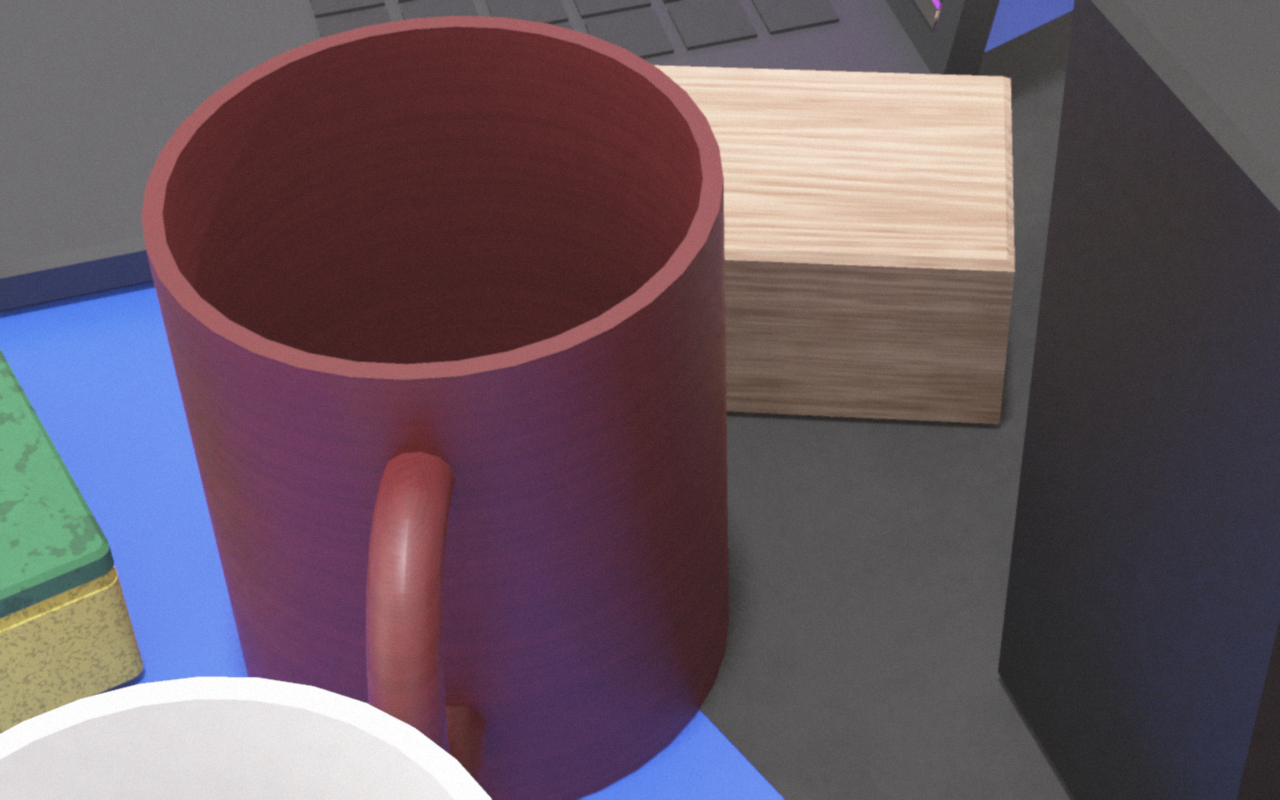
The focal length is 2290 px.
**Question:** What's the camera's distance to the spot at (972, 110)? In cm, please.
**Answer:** 43.5

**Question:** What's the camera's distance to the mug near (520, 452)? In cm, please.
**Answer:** 31.5

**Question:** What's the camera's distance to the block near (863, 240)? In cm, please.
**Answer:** 40.8

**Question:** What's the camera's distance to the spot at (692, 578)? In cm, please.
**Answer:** 36.0

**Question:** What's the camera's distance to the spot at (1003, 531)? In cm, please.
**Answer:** 41.1

